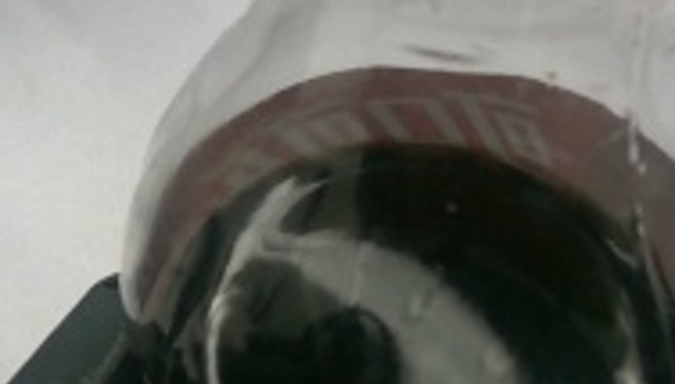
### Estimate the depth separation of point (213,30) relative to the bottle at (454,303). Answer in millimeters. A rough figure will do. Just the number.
193

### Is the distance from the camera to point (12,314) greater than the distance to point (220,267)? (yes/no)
Yes.

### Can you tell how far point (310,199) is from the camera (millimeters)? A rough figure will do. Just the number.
66

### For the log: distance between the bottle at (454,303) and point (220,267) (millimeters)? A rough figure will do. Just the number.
21

